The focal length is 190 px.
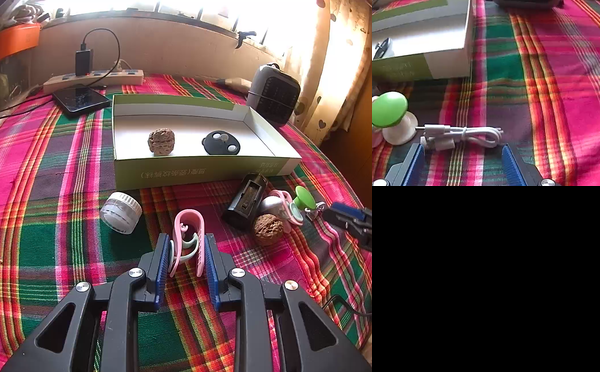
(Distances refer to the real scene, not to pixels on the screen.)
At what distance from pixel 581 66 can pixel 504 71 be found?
86 mm

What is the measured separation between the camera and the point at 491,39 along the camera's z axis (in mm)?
226

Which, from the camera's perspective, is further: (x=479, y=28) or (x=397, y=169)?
(x=479, y=28)

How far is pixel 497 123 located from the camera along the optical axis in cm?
14.6

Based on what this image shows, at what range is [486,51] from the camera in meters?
0.209

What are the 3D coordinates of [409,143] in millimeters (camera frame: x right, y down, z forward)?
(-61, 41, 139)

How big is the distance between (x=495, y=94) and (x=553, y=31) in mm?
137

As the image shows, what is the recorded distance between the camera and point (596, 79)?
0.169m

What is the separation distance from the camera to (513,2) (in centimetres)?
27.2

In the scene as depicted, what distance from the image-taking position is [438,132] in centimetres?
13.0

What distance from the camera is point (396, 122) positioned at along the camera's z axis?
0.120m

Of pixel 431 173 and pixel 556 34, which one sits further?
pixel 556 34

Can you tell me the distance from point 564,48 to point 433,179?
19.3 cm

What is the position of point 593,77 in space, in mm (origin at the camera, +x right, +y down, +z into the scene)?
(112, -16, 171)

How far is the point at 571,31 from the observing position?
9.13 inches

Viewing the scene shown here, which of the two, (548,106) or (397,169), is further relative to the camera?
(548,106)

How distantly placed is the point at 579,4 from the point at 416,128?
0.355m

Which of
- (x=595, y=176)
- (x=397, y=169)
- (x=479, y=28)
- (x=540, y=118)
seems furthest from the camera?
(x=479, y=28)

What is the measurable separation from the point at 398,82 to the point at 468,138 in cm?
10.8

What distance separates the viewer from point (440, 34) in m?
0.243

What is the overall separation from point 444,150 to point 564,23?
0.239 metres

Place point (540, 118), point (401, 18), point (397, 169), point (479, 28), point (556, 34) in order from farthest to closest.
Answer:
point (401, 18) → point (479, 28) → point (556, 34) → point (540, 118) → point (397, 169)

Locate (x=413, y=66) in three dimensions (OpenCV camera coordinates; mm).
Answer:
(-70, -26, 171)
